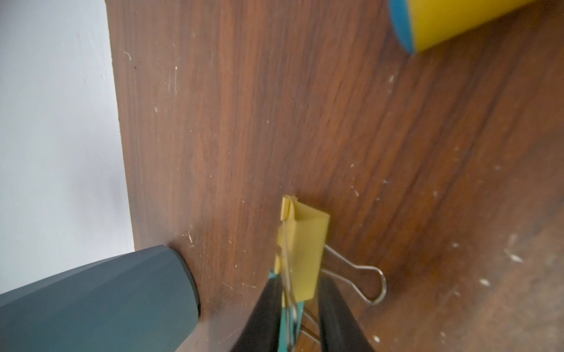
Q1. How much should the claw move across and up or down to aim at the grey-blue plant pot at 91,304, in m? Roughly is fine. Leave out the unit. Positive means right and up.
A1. -0.16, -0.07

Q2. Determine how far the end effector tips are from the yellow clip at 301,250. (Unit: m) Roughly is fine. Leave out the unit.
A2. 0.02

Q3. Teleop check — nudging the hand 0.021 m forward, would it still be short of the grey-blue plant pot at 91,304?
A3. yes

